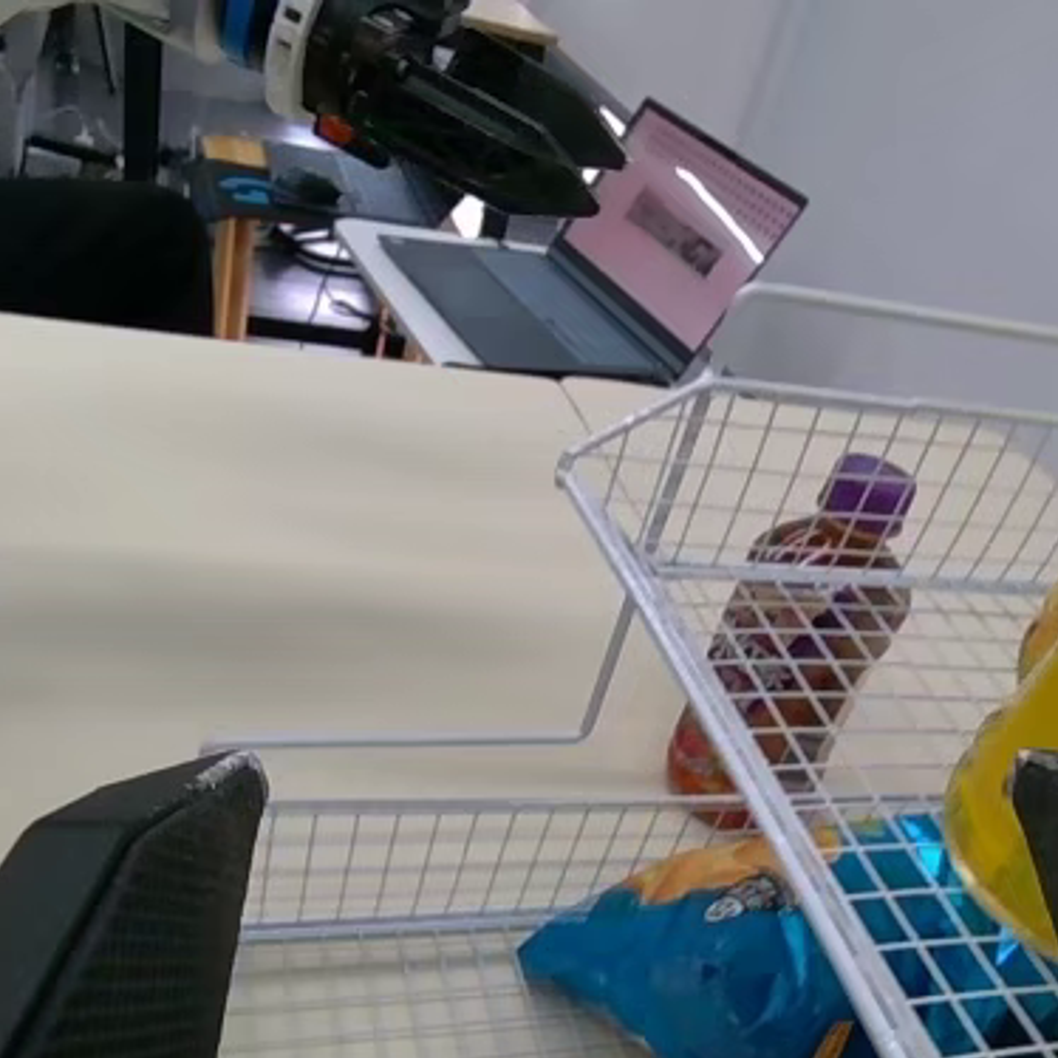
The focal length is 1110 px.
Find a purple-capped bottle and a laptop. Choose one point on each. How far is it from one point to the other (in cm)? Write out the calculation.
Purple-capped bottle: at (796, 649), depth ≈ 38.1 cm
Laptop: at (632, 284), depth ≈ 120.3 cm
Difference in the image plane ≈ 42.3 cm
Depth difference = 120.3 − 38.1 = 82.2 cm
Distance = √(difference in the image plane² + depth difference²) = √(42.3² + 82.2²) = 92.4 cm
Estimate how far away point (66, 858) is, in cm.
7.1
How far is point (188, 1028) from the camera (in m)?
0.080
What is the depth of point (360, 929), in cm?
35.2
